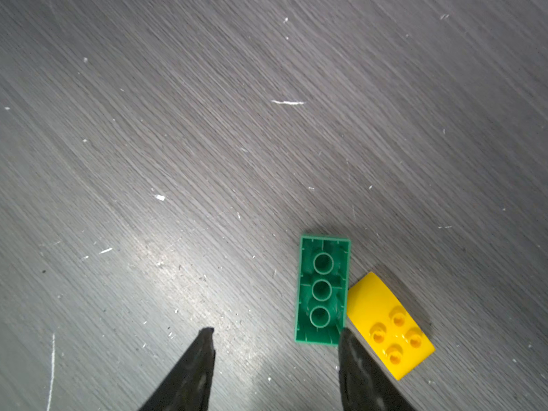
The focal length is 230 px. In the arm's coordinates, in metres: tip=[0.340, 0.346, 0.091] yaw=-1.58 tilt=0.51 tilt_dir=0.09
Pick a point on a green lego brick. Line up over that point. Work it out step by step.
Green lego brick: pixel (324, 253)
Where the gripper would land: (288, 286)
Offset right in the image ≈ 0.024 m
Offset up in the image ≈ 0.026 m
Image right, in the arm's axes = (cos(yaw), sin(yaw)) = (cos(-1.58), sin(-1.58)) = (-0.009, -1.000)
Image up, in the arm's axes = (-sin(yaw), cos(yaw)) = (1.000, -0.009)
Move = offset right × image right + offset up × image up = 0.024 × (-0.009, -1.000) + 0.026 × (1.000, -0.009) = (0.026, -0.024) m
Goal = tip + move = (0.340, 0.346) + (0.026, -0.024) = (0.366, 0.322) m
Length of the move = √(0.026² + (-0.024)²) = 0.035 m
Lined up before the move (within 0.02 m)? 0.035 ≥ 0.02, so no
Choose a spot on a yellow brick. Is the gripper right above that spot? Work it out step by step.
Yellow brick: pixel (377, 313)
Where the gripper would land: (288, 286)
Offset right in the image ≈ 0.058 m
Offset up in the image ≈ -0.010 m
Image right, in the arm's axes = (cos(yaw), sin(yaw)) = (cos(-1.58), sin(-1.58)) = (-0.009, -1.000)
Image up, in the arm's axes = (-sin(yaw), cos(yaw)) = (1.000, -0.009)
Move = offset right × image right + offset up × image up = 0.058 × (-0.009, -1.000) + (-0.010) × (1.000, -0.009) = (-0.011, -0.058) m
Goal = tip + move = (0.340, 0.346) + (-0.011, -0.058) = (0.329, 0.288) m
Length of the move = √((-0.011)² + (-0.058)²) = 0.059 m
Lined up (within 0.02 m)? 0.059 ≥ 0.02, so no
